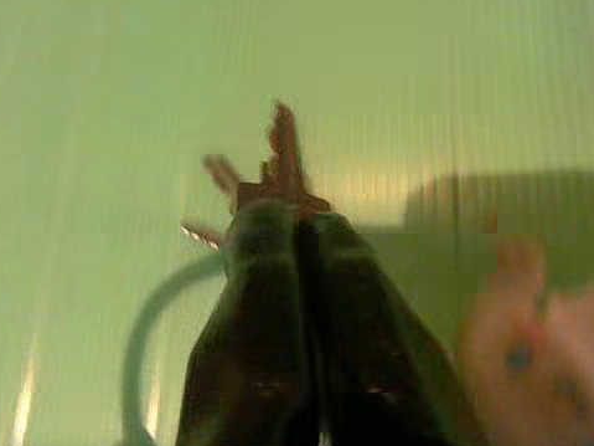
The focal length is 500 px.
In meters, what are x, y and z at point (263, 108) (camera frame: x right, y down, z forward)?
(-0.010, -0.031, 0.135)

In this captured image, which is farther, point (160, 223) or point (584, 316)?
point (160, 223)

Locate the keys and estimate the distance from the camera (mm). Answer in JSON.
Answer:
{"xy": [265, 170], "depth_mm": 129}

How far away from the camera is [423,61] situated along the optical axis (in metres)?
0.129

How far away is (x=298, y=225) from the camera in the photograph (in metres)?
0.109

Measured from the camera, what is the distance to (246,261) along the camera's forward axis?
77mm

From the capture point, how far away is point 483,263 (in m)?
0.110

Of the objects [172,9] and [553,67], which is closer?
[553,67]

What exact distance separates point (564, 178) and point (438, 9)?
5.4cm

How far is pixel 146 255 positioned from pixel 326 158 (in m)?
0.054

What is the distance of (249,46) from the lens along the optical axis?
143 mm

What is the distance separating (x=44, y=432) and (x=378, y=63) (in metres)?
0.129

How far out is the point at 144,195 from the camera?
0.448ft

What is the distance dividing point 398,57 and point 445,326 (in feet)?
0.226

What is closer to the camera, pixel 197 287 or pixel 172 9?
pixel 197 287

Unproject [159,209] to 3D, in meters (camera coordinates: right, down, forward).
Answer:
(-0.038, -0.004, 0.134)

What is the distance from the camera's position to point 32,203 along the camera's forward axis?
147 mm

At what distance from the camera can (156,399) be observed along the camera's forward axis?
11.9 centimetres
